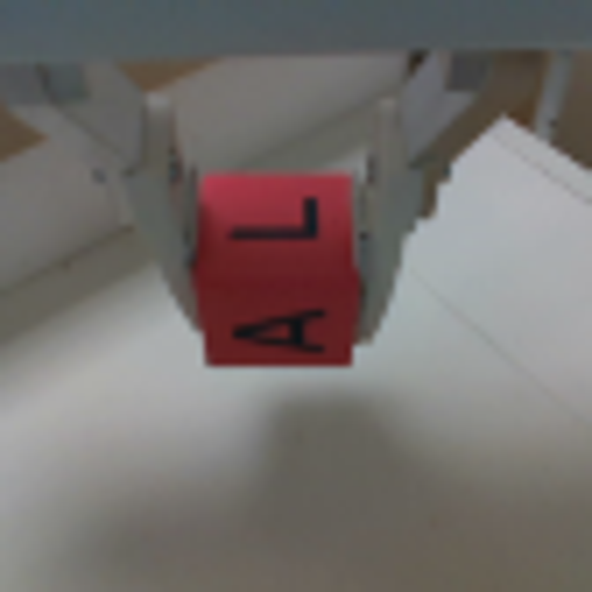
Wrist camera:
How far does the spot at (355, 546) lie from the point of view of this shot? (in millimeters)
210 millimeters
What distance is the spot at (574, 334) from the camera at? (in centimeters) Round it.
25 centimeters
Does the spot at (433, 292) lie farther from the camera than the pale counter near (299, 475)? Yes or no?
yes
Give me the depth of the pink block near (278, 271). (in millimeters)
170 millimeters
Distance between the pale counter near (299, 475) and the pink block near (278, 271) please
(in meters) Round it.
0.08 meters
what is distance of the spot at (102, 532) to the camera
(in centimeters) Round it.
22 centimeters
